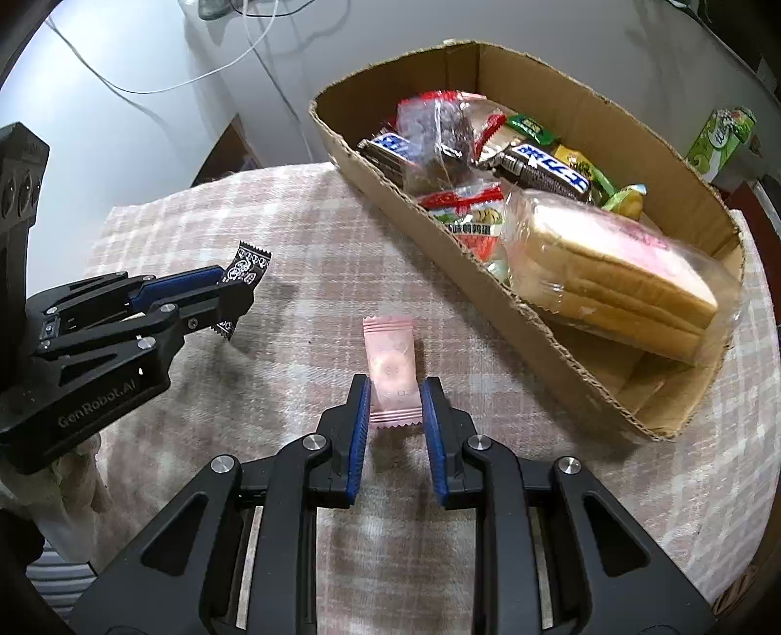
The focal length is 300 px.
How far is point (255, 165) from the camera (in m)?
0.653
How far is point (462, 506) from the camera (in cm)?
6.5
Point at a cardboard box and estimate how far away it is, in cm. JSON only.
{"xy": [535, 317], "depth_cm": 8.6}
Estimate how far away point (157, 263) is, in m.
0.200
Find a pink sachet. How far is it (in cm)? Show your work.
Position in the image: (391, 362)
Opposite edges: (387, 316), (397, 427)
Apparent span = sqrt((397 - 387)^2 + (427 - 316)^2) = 111 px
True span: about 4.7 cm
Depth = focal length * true span / apparent span = 300 * 4.7 / 111 = 12.7 cm
